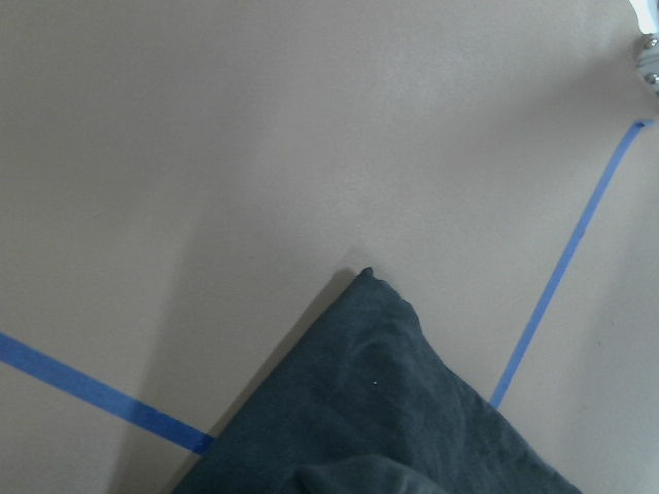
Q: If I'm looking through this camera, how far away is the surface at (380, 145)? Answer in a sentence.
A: Looking through the camera, the surface at (380, 145) is about 26.8 cm away.
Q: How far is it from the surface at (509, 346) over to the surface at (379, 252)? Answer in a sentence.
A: The surface at (379, 252) lies at a distance from the surface at (509, 346) of about 12.2 cm.
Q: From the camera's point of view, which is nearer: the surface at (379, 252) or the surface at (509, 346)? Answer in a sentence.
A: In the depth comparison of the surface at (379, 252) and the surface at (509, 346), the closer one is the surface at (379, 252).
